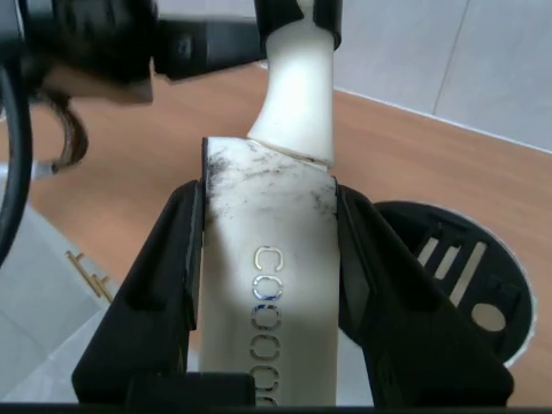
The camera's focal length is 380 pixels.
> I'd like the distance from the camera to point [493, 147]. (Unit: centimetres) Reply in plain English.
Roughly 69.3 centimetres from the viewpoint.
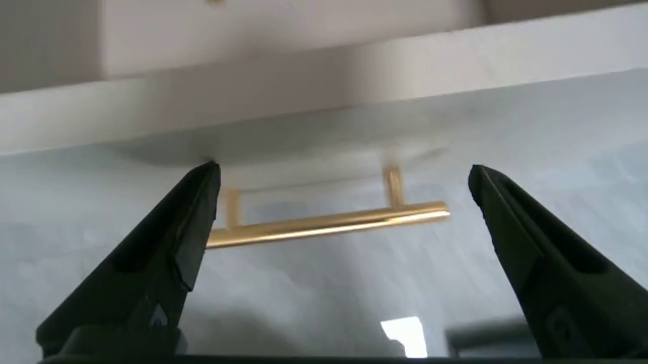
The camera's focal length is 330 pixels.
> I'd like the distance from the camera to point [227, 322]. (Unit: centimetres) Reply in plain English.
Roughly 63.4 centimetres from the viewpoint.
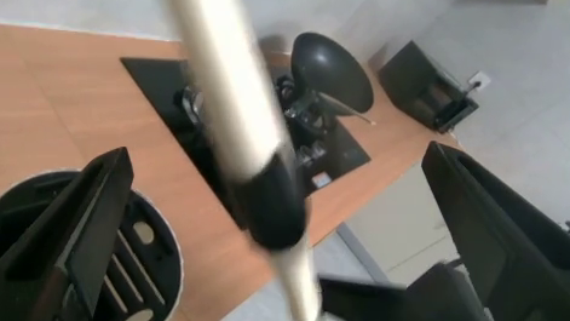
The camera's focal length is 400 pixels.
> I'd like the distance from the camera to point [529, 23]. (Unit: centimetres) Reply in plain English.
Roughly 187.0 centimetres from the viewpoint.
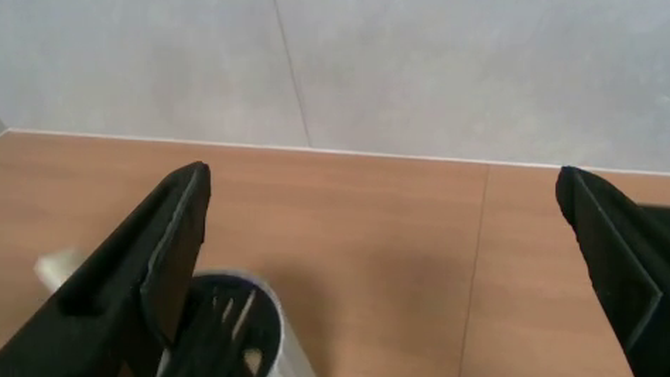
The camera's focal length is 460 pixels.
> I'd like the distance from the camera to point [170, 61]. (Unit: centimetres) Reply in plain English.
Roughly 81.4 centimetres from the viewpoint.
